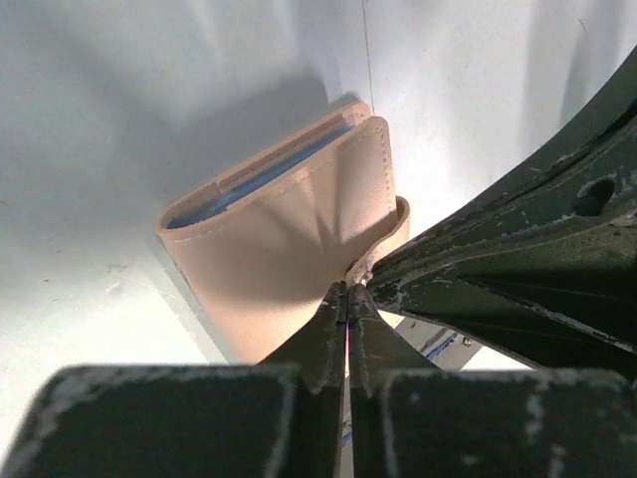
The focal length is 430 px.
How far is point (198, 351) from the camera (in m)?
0.15
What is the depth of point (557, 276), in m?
0.11
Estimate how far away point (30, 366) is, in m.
0.11
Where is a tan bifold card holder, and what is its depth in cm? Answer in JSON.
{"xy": [287, 228], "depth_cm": 12.5}
